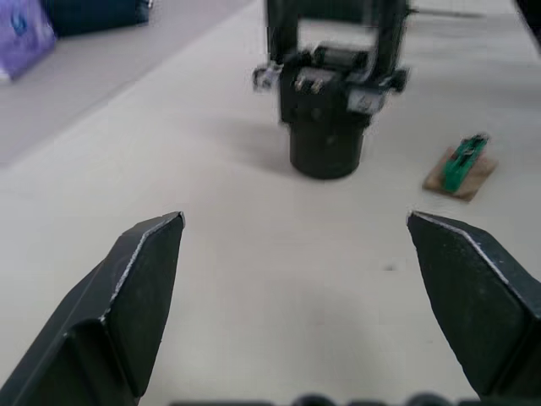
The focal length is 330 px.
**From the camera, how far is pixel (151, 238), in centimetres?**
Around 7.6 centimetres.

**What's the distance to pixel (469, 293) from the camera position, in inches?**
Around 2.8 inches.

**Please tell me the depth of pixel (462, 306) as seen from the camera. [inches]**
Around 2.9 inches.

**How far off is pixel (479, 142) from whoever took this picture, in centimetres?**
Around 20.6 centimetres.

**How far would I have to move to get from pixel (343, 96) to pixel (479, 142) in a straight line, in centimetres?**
Around 10.0 centimetres.

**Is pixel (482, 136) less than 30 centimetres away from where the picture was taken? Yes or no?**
Yes.

